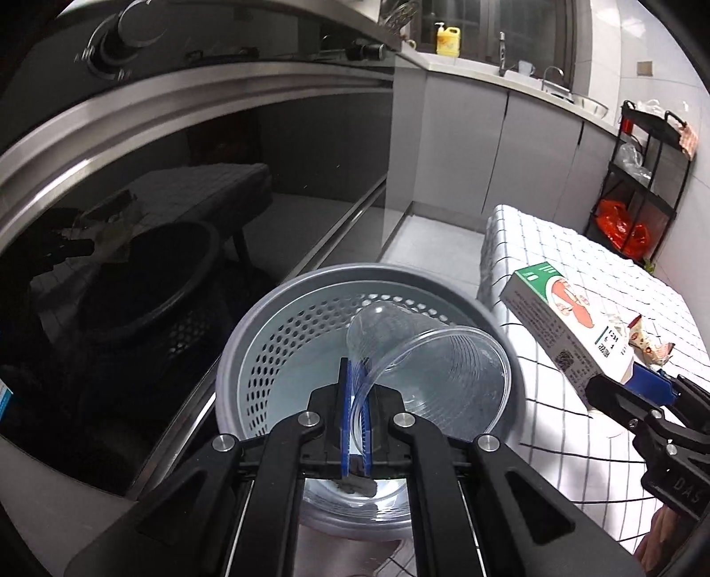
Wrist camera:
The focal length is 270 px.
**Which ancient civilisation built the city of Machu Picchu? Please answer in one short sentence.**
Machu Picchu was built by the Inca civilisation.

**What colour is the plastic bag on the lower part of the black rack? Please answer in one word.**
Red

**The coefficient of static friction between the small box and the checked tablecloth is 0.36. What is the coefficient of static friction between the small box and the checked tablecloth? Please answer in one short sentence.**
The coefficient of static friction is 0.36.

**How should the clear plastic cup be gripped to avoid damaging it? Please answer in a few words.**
Gently, with light pressure

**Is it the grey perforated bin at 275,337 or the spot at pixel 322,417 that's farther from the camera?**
The grey perforated bin at 275,337 is further.

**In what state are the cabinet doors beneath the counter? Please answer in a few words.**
They are shut

